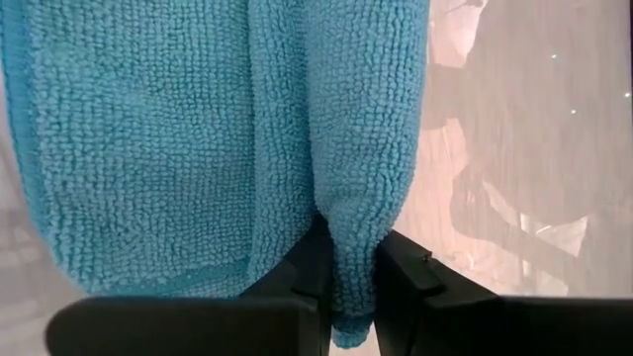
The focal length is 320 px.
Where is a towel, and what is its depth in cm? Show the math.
Pixel: (353, 259)
Edge pixels: (20, 174), (412, 174)
Size in pixels = 412 - 20 = 392 px
Real size: about 10.3 cm
Distance = focal length * real size / size in pixels = 320 * 10.3 / 392 = 8.4 cm
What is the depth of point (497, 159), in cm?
18.6
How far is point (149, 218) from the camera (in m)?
0.10
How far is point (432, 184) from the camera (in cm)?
16.1
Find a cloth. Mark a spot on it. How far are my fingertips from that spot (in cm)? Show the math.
Where the fingertips would meet: at (348, 236), depth: about 11.0 cm
Cloth: at (352, 287), depth: about 8.3 cm
Forward = object depth - fingertip depth = 8.3 - 11.0 = -2.7 cm
Right of the fingertips: about -0.1 cm
Down from the fingertips: about 0.9 cm
Straight-line distance = sqrt(forward^2 + right^2 + down^2) = sqrt((-2.7)^2 + (-0.1)^2 + 0.9^2) = 2.8 cm
